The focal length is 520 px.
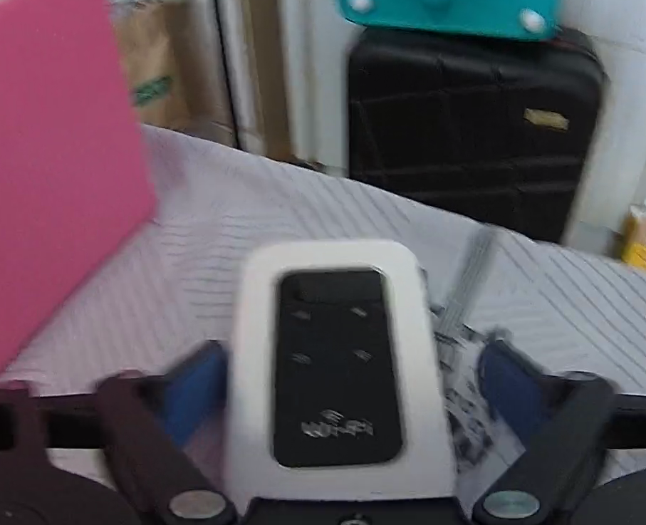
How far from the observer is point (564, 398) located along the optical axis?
8.9cm

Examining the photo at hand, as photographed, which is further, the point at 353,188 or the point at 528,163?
the point at 528,163

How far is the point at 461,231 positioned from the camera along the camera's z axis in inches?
7.84

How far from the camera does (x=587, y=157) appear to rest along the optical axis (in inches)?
25.13

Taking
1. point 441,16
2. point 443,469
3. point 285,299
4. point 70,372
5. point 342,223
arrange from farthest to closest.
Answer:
1. point 441,16
2. point 342,223
3. point 70,372
4. point 285,299
5. point 443,469

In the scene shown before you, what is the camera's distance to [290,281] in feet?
0.451

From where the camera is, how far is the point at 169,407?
10.2 centimetres

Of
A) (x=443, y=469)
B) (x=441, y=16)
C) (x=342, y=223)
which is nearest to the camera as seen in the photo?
(x=443, y=469)

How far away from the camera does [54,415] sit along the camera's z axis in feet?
0.275

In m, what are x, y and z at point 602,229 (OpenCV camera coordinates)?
(0.555, -0.062, 0.950)

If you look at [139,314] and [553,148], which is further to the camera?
[553,148]

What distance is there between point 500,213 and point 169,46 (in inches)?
31.12

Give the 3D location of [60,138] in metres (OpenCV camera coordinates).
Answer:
(-0.085, -0.039, 0.153)

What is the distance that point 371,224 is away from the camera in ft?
0.667

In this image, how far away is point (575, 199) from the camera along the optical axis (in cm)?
69.0

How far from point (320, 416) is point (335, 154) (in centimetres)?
102.7

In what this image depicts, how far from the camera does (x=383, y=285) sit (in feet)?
0.442

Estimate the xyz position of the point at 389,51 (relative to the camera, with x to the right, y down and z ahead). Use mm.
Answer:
(85, -275, 649)

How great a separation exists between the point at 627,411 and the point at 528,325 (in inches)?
3.55

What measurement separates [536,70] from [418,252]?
52.2cm

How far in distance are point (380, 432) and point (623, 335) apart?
107 millimetres

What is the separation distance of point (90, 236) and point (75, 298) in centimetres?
2.5

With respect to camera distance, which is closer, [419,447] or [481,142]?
[419,447]
